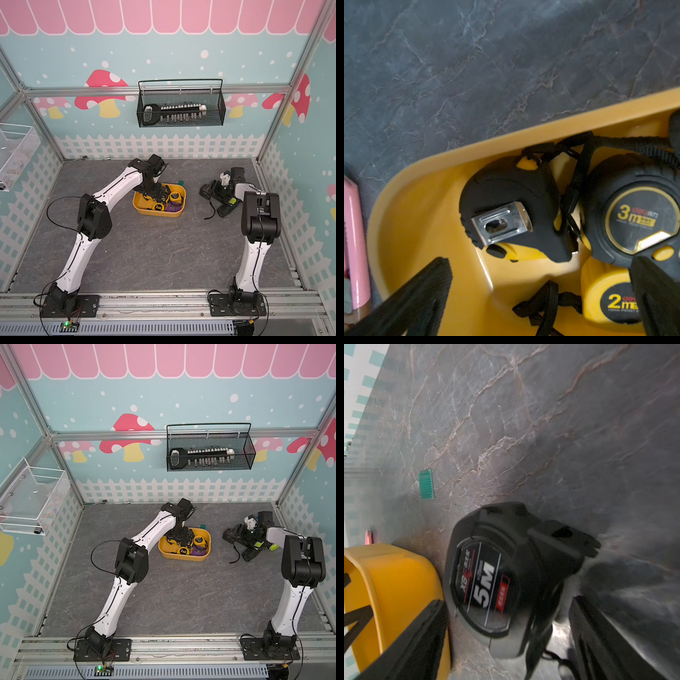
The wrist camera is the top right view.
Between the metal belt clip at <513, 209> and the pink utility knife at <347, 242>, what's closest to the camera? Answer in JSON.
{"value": "metal belt clip"}
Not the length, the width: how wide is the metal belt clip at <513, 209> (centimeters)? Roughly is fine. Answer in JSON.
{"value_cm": 2}
